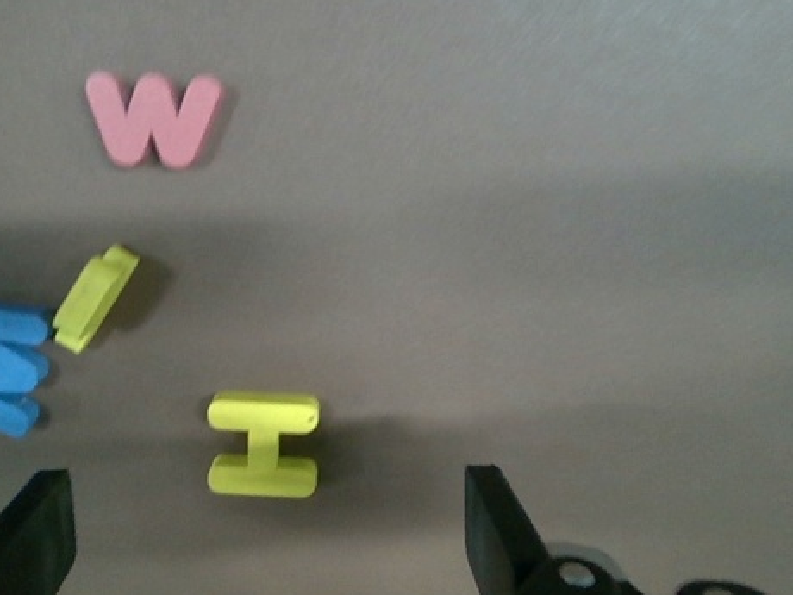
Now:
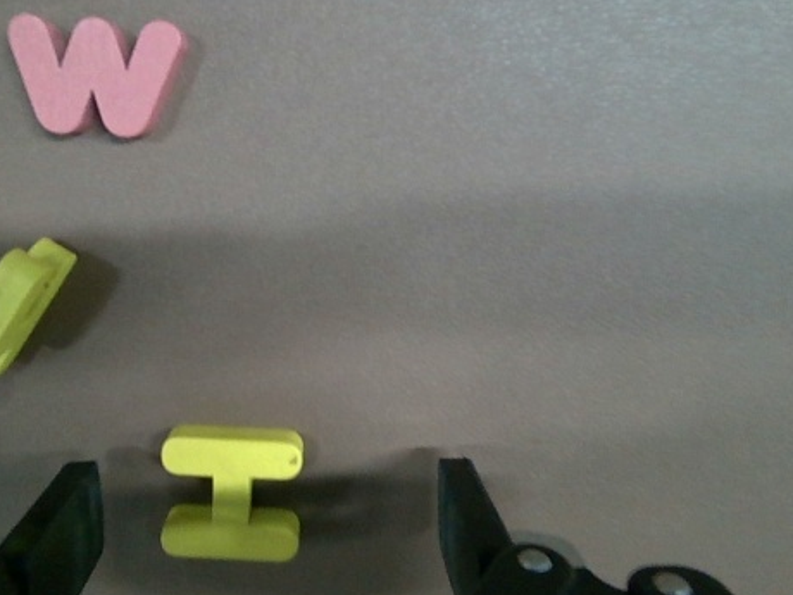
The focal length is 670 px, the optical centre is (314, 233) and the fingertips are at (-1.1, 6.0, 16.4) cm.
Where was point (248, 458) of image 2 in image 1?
[276, 417]
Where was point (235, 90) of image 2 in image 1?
[263, 126]
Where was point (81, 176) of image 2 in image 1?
[143, 197]
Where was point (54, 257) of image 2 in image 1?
[122, 261]
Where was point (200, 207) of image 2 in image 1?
[237, 219]
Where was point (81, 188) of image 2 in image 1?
[143, 206]
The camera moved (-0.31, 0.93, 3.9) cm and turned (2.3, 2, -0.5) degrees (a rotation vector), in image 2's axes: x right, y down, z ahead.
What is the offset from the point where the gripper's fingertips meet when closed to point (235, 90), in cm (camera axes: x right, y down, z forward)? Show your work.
In image 1: (263, 126)
Lens distortion: small
Without the rotation = (263, 126) rotated by (-2.3, -2, 0.5) degrees = (241, 153)
Shift in y = 153 - 90 = 63 px
Pixels from centre = 153 - 233 = -80 px
Depth = (focal length * move down - pixels from centre * move ahead) / shift = (670 * 0.93 - (-80) * 3.9) / 63 = (623.1 - (-312)) / 63 = 935.1 / 63 = 14.8 cm
Right of the camera = (x - centre x) * depth / focal length = (235 - 314) * 14.8 / 670 = -1.7 cm
Down from the camera = (y - centre y) * depth / focal length = (90 - 233) * 14.8 / 670 = -3.2 cm
From the fingertips = (right, down, depth) - fingertips = (-1.7, -3.2, 14.8) - (-1.1, 6.0, 16.4) = (-0.6, -9.2, -1.6) cm
Would the fingertips close on that exact spot? no
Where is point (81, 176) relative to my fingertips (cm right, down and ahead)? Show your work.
In image 1: (143, 197)
Lens distortion: small
Without the rotation = (143, 197) rotated by (-2.3, -2, 0.5) degrees = (118, 222)
Shift in y = 222 - 176 = 46 px
Pixels from centre = 222 - 233 = -11 px
Depth = (focal length * move down - pixels from centre * move ahead) / shift = (670 * 0.93 - (-11) * 3.9) / 46 = (623.1 - (-42.9)) / 46 = 666 / 46 = 14.5 cm
Right of the camera = (x - centre x) * depth / focal length = (81 - 314) * 14.5 / 670 = -5.0 cm
Down from the camera = (y - centre y) * depth / focal length = (176 - 233) * 14.5 / 670 = -1.2 cm
From the fingertips = (right, down, depth) - fingertips = (-5.0, -1.2, 14.5) - (-1.1, 6.0, 16.4) = (-3.9, -7.2, -1.9) cm
Would the fingertips close on that exact spot? no
